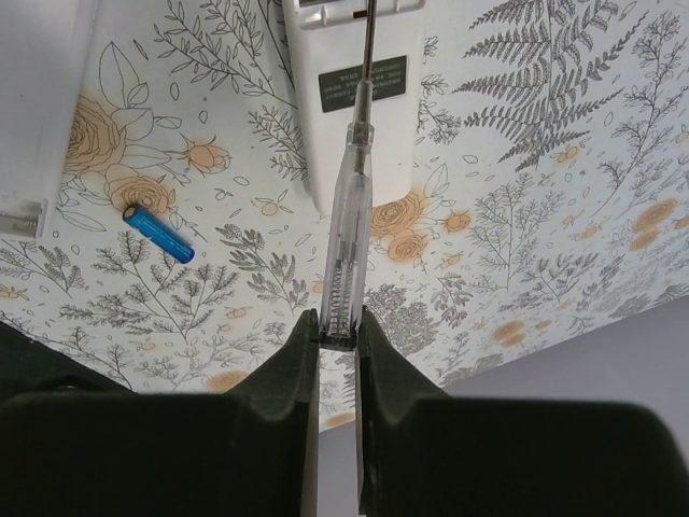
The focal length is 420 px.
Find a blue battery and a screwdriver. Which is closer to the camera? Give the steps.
Blue battery: at (135, 215), depth ≈ 20.0 cm
Screwdriver: at (352, 204), depth ≈ 12.9 cm
Comparison: 12.9 < 20.0
Closer to the camera: screwdriver
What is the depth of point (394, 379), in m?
0.084
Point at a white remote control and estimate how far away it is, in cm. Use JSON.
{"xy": [326, 29], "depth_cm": 15.1}
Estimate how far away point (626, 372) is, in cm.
57.6
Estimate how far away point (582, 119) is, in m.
0.250
